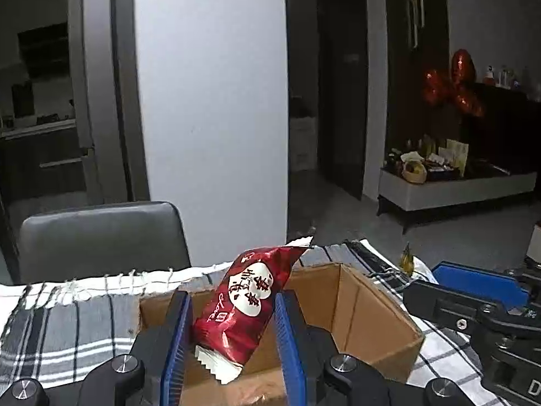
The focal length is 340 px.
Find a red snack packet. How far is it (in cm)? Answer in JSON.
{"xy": [244, 308], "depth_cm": 11.2}
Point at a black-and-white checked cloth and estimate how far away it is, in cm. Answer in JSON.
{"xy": [70, 330], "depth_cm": 47.7}
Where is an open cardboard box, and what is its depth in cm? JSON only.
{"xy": [369, 325], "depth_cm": 32.6}
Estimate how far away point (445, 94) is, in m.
2.098
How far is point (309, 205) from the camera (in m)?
2.771
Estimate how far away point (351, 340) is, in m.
0.364
